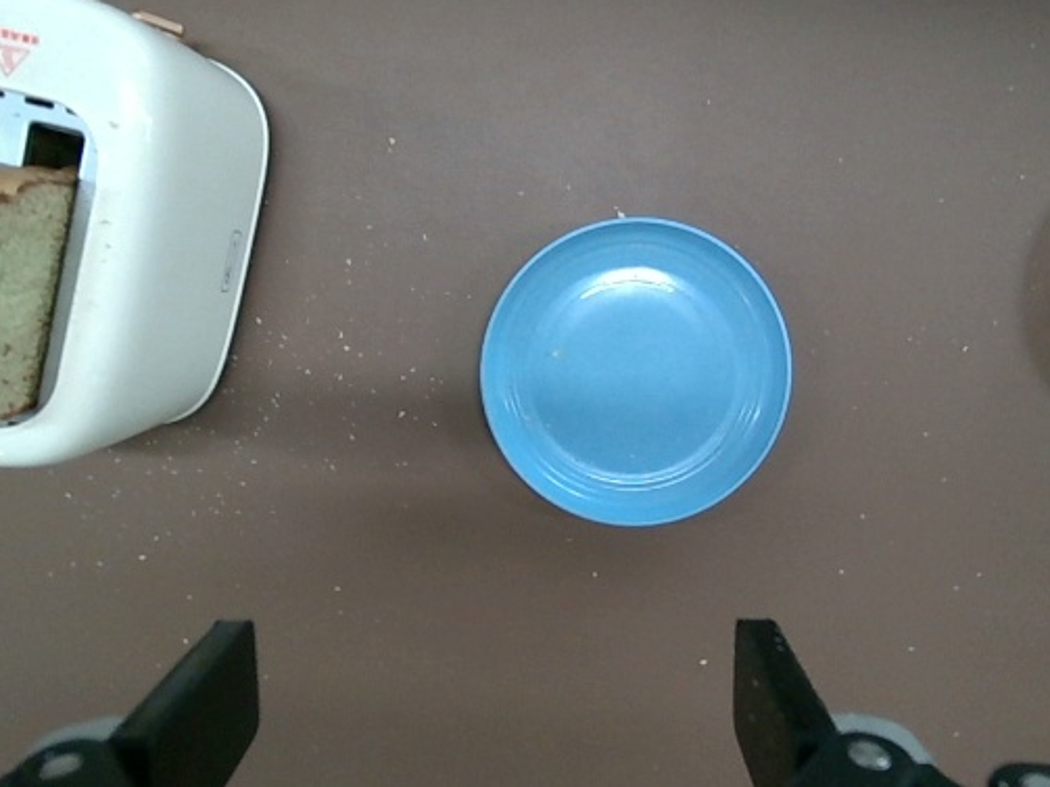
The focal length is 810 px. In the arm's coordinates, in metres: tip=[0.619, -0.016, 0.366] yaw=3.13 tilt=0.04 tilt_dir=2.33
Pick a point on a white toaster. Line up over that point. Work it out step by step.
White toaster: at (159, 220)
Spot straight below the gripper: (520, 362)
Gap right in the image ~ -0.166 m
Gap up in the image ~ 0.094 m
Image right, in the arm's axes = (cos(yaw), sin(yaw)) = (cos(3.13), sin(3.13)) = (-1.000, 0.012)
Image up, in the arm's axes = (-sin(yaw), cos(yaw)) = (-0.012, -1.000)
Move = gap right * image right + gap up * image up = -0.166 * (-1.000, 0.012) + 0.094 * (-0.012, -1.000) = (0.165, -0.096) m
Target = tip + move = (0.619, -0.016) + (0.165, -0.096) = (0.784, -0.112) m
Distance to move = sqrt(0.165**2 + (-0.096)**2) = 0.191 m
Already lined up (within 0.02 m)? 0.191 >= 0.02, so no
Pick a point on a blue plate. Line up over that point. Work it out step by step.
Blue plate: at (635, 370)
Spot straight below the gripper: (520, 362)
Gap right in the image ~ 0.075 m
Gap up in the image ~ -0.007 m
Image right, in the arm's axes = (cos(yaw), sin(yaw)) = (cos(3.13), sin(3.13)) = (-1.000, 0.012)
Image up, in the arm's axes = (-sin(yaw), cos(yaw)) = (-0.012, -1.000)
Move = gap right * image right + gap up * image up = 0.075 * (-1.000, 0.012) + (-0.007) * (-0.012, -1.000) = (-0.075, 0.008) m
Target = tip + move = (0.619, -0.016) + (-0.075, 0.008) = (0.544, -0.008) m
Distance to move = sqrt((-0.075)**2 + 0.008**2) = 0.075 m
Already lined up (within 0.02 m)? 0.075 >= 0.02, so no
